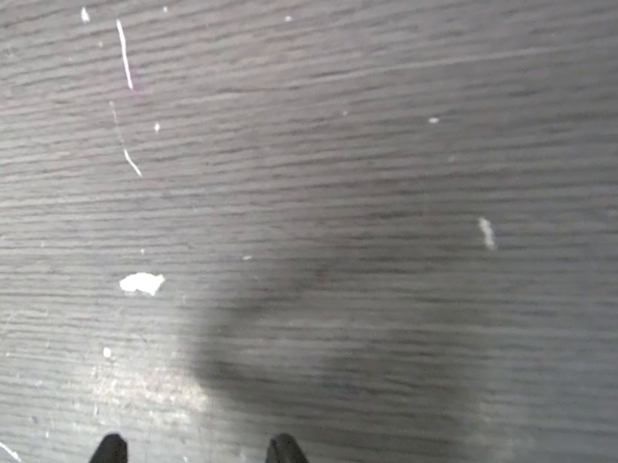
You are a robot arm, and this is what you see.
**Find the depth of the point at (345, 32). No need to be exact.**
0.10 metres, roughly.

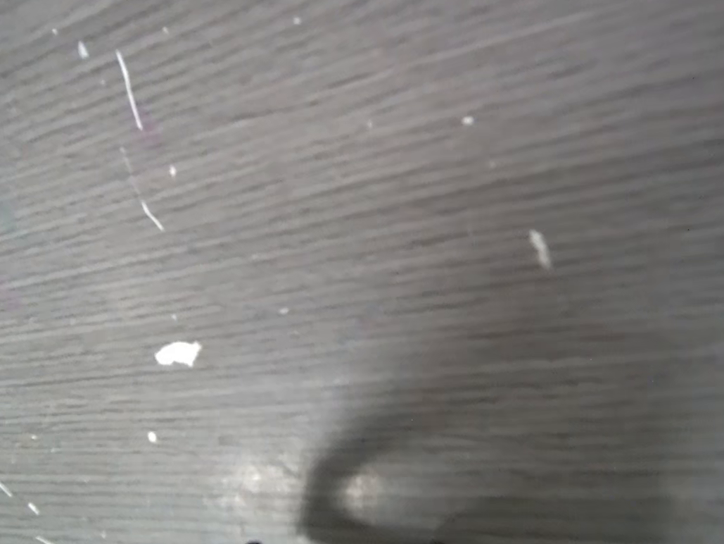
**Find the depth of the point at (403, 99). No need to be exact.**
0.09 metres, roughly.

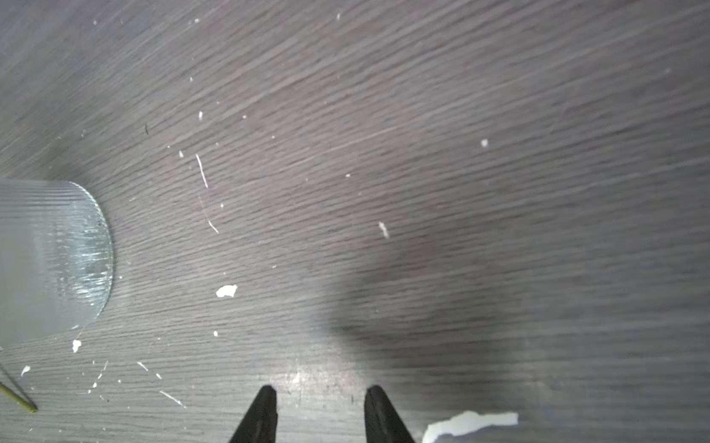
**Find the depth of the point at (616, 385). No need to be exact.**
0.09 metres, roughly.

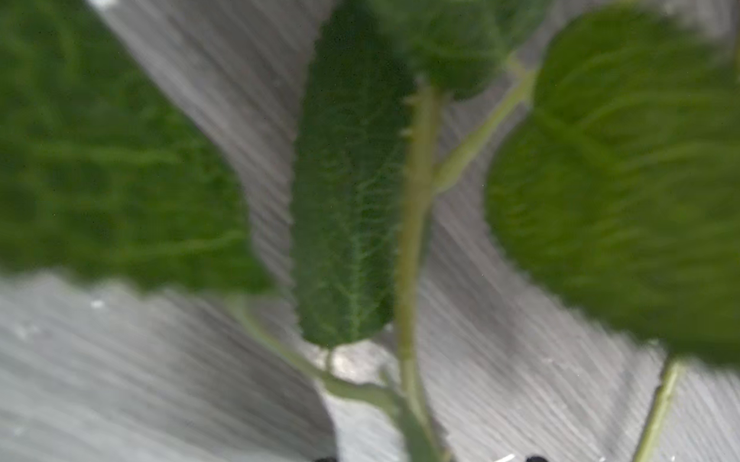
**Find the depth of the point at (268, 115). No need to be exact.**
0.07 metres, roughly.

